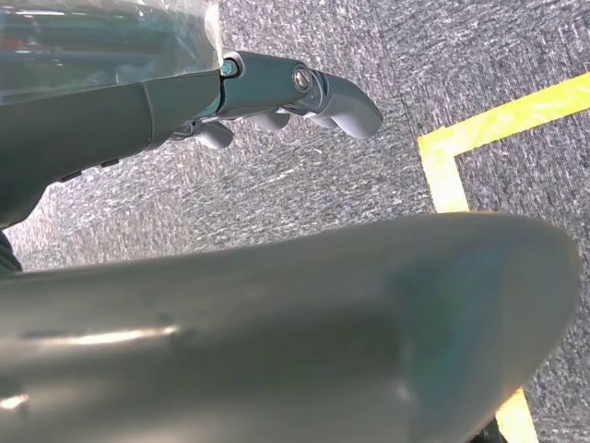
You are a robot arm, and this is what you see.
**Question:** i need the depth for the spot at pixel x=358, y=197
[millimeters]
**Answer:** 515

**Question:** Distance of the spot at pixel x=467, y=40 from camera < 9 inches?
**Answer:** no

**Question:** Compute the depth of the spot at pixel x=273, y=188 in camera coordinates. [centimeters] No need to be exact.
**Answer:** 57

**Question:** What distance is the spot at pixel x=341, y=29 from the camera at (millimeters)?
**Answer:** 509

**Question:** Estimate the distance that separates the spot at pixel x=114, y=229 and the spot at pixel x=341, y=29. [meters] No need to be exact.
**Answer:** 0.52

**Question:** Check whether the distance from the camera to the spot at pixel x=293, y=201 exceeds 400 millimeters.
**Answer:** yes

